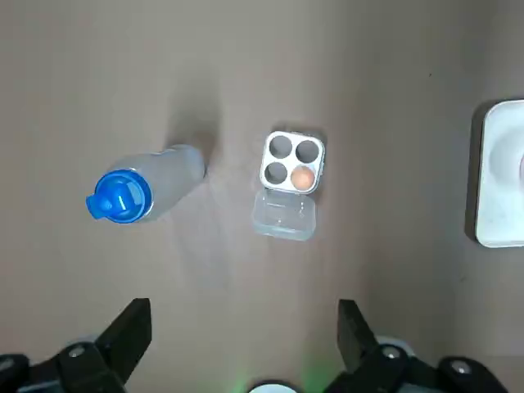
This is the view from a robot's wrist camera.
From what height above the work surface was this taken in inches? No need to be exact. The camera is 23 inches above the work surface.
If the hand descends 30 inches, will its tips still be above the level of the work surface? No.
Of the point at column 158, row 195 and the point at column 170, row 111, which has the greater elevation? The one that's higher is the point at column 158, row 195.
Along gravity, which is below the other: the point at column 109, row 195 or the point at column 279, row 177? The one that's lower is the point at column 279, row 177.
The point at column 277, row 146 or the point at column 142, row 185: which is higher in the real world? The one that's higher is the point at column 142, row 185.
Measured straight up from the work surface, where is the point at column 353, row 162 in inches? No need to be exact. Measured up from the work surface, the point at column 353, row 162 is at 0 inches.
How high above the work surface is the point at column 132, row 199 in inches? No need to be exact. Measured up from the work surface, the point at column 132, row 199 is at 10 inches.
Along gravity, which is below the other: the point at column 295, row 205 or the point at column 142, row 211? The one that's lower is the point at column 295, row 205.
